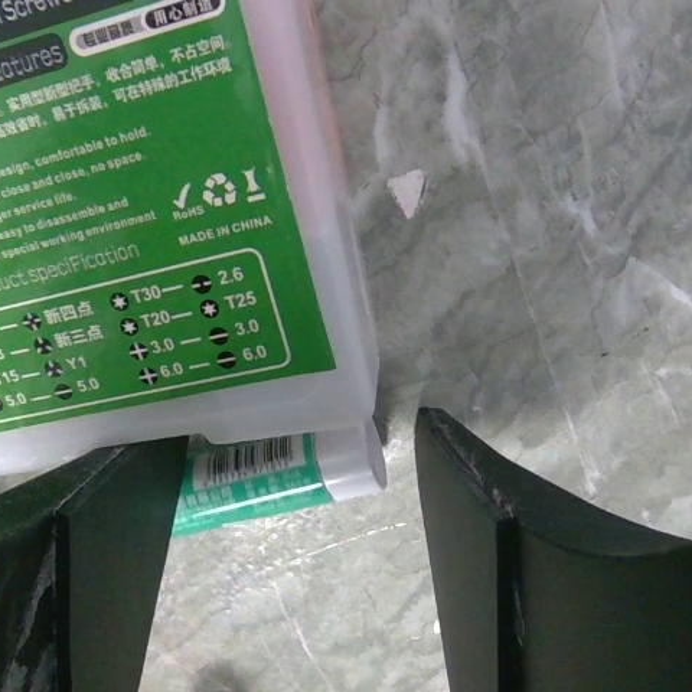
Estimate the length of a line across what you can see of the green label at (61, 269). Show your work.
True size ≈ 5.9 cm
Edges: (1, 43), (99, 411)
Size in the image = sqrt((99 - 1)^2 + (411 - 43)^2) = 381 px
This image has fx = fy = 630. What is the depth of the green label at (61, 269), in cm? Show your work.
Depth = focal length * true size / size in the image = 630 * 5.9 / 381 = 9.8 cm
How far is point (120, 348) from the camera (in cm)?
10.5
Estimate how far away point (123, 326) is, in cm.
10.3
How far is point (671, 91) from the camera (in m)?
0.121
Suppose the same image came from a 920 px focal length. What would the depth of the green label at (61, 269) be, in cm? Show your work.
Depth = focal length * true size / size in the image = 920 * 5.9 / 381 = 14.2 cm
